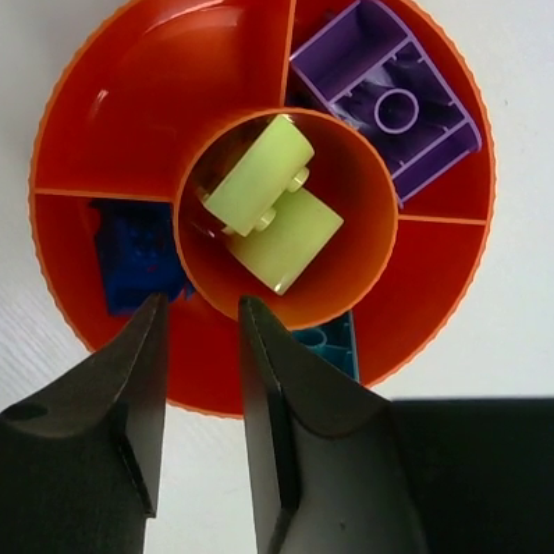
left or right from the fingertips to the dark blue brick at (130, 255) ... left
fingertips to the cyan brick at (329, 338) (inches) ... 2
forward distance from the fingertips along the tool axis to the large purple brick at (387, 99) (inches) ... 2
the large purple brick at (387, 99) side relative to gripper (left/right) ... right
